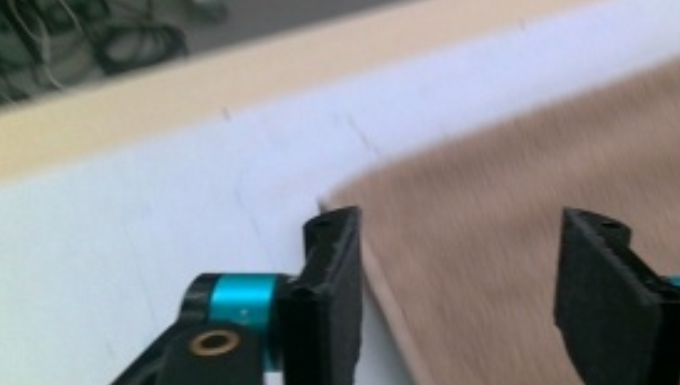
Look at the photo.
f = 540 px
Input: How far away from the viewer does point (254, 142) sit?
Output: 28.7 cm.
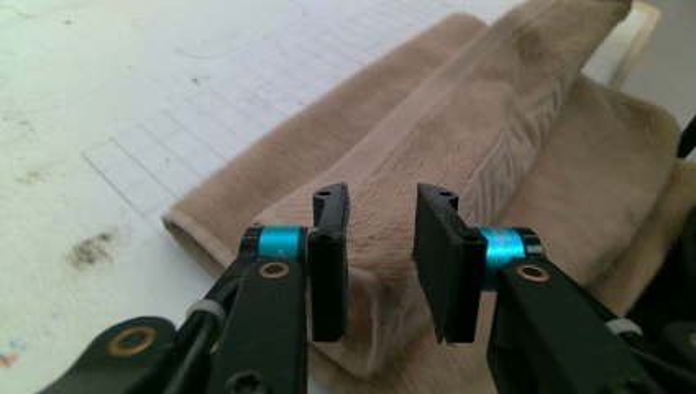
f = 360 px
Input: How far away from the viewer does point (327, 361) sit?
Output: 14.4 cm.
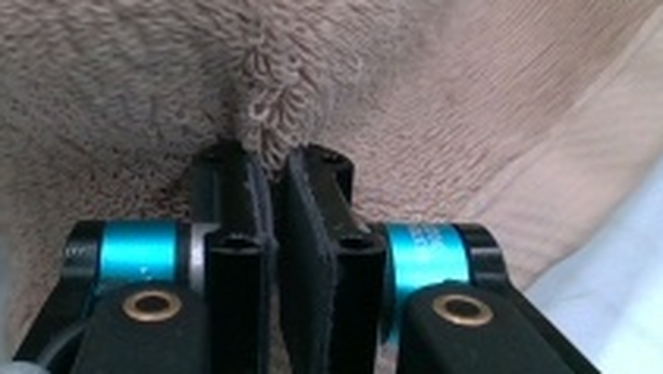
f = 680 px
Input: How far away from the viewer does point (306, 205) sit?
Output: 9.0 cm.
